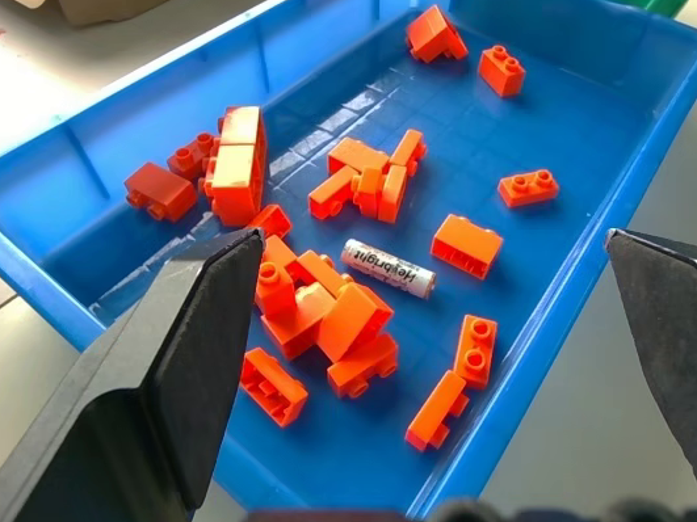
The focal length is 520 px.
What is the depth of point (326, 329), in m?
0.206
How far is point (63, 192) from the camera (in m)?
0.229
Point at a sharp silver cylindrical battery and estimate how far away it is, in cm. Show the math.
Pixel: (366, 259)
Opposite edges: (343, 249), (432, 287)
Size in the image = sqrt((432 - 343)^2 + (287 - 249)^2) = 97 px
True size ≈ 4.5 cm
Depth = focal length * true size / size in the image = 520 * 4.5 / 97 = 24.1 cm
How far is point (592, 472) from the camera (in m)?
0.198
